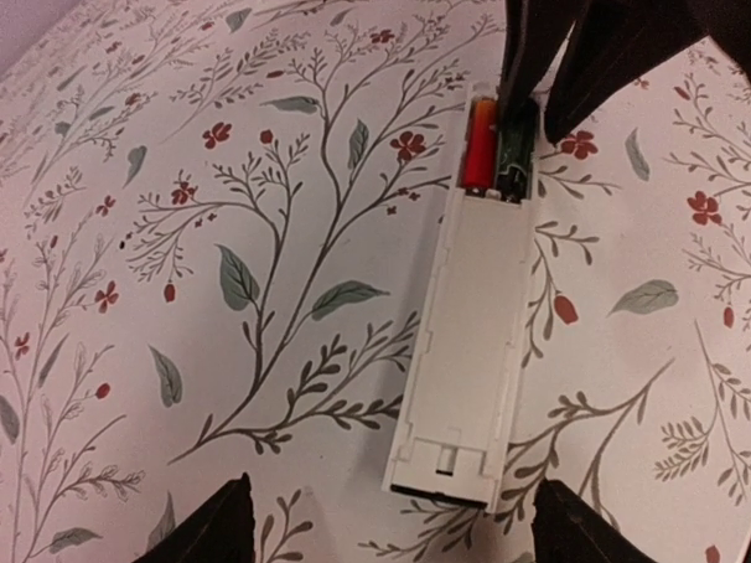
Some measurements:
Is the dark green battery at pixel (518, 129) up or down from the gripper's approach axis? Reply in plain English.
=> For pointing at the dark green battery at pixel (518, 129), the required vertical shift in gripper coordinates is up.
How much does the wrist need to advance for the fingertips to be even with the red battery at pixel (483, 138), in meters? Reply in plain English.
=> Along the gripper's pointing direction, the red battery at pixel (483, 138) lies ahead of the fingertips by 0.085 m.
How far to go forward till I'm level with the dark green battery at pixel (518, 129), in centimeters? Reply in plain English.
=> For the fingertips to be even with the dark green battery at pixel (518, 129), the arm must advance 8.5 cm.
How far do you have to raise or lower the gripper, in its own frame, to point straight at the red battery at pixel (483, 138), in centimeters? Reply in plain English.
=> In the end effector's frame, the vertical correction needed to align with the red battery at pixel (483, 138) is 7.5 cm up.
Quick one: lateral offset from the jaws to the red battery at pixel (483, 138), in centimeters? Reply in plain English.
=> The horizontal offset in the image from the tool tip to the red battery at pixel (483, 138) is 3.1 cm right.
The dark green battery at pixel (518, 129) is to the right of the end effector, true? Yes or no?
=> Yes.
